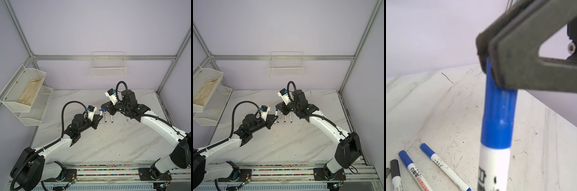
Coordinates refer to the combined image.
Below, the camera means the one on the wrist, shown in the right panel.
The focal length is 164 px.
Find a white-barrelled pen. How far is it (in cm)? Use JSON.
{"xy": [494, 176], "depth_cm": 6.6}
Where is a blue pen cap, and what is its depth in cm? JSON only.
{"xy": [499, 116], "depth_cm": 6.5}
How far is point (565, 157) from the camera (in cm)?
46.7
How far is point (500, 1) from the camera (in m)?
0.65
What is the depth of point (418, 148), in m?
0.35
